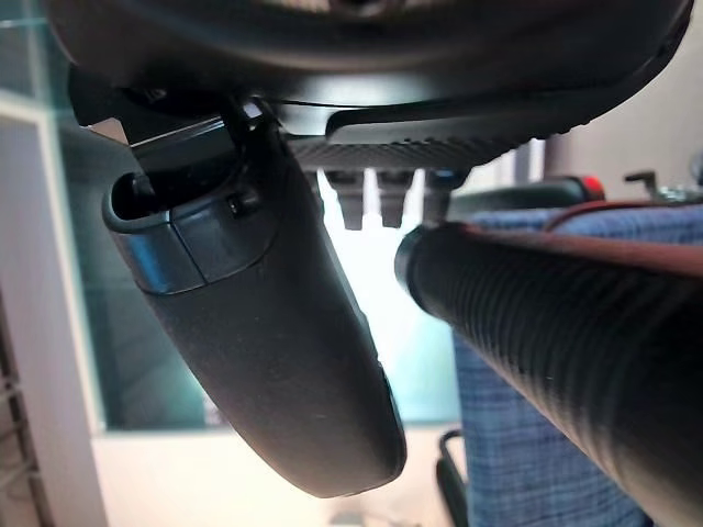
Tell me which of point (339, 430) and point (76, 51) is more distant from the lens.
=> Point (339, 430).
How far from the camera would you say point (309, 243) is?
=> 2.7 inches.
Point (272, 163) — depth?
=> 2.4 inches.
